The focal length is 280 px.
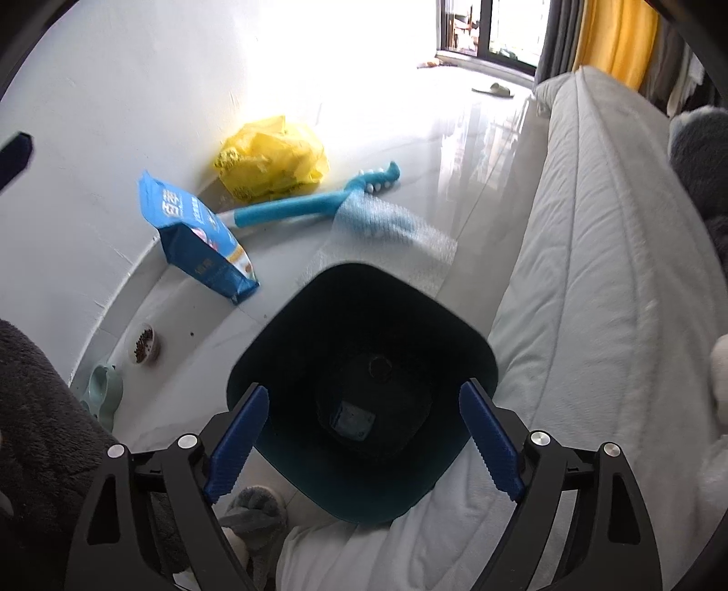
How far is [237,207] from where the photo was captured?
2.390 feet

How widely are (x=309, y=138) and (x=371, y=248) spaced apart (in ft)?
1.388

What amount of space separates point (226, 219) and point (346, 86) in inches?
33.02

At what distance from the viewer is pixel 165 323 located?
629 mm

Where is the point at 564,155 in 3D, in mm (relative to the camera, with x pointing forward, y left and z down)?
(299, -310, -232)

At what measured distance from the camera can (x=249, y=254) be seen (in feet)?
2.263

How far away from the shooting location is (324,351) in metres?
0.420

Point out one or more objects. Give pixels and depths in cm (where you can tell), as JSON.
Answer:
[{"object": "blue food pouch", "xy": [200, 237], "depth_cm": 44.3}, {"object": "bed", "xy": [592, 273], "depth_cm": 14.6}, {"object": "green dish", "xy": [106, 387]}, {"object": "crumpled yellow plastic bag", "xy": [271, 159], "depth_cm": 66.4}, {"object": "dark bin", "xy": [291, 346], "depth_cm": 31.8}, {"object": "blue toy guitar", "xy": [300, 209], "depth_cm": 68.2}]

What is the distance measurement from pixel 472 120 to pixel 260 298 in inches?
41.91

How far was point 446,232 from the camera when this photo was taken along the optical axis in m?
0.657

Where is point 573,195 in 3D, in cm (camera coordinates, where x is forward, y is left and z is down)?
(22.5, -23.1, -12.1)

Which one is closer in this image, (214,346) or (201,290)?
(214,346)

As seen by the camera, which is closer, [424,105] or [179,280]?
[179,280]

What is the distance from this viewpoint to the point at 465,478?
0.493 feet

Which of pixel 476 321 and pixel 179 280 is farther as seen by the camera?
pixel 179 280

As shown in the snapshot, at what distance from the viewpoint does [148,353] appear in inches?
22.74

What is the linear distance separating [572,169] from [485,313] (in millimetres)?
360

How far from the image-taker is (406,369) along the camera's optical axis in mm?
497
